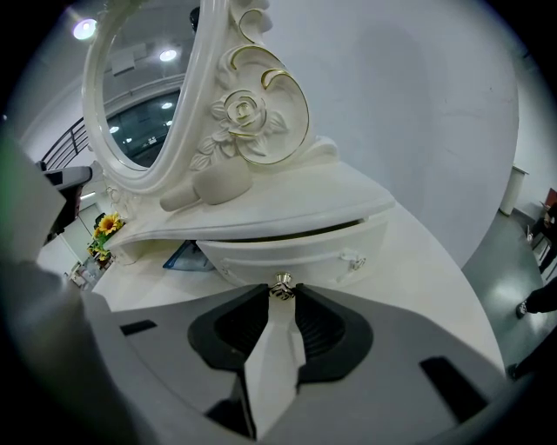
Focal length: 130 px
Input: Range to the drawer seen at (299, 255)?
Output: approximately 10.4 cm
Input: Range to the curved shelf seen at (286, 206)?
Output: approximately 10.5 cm
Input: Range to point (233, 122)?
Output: approximately 14.6 cm
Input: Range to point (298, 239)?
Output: approximately 10.2 cm
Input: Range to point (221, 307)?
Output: approximately 6.4 cm
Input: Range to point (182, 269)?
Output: approximately 19.8 cm
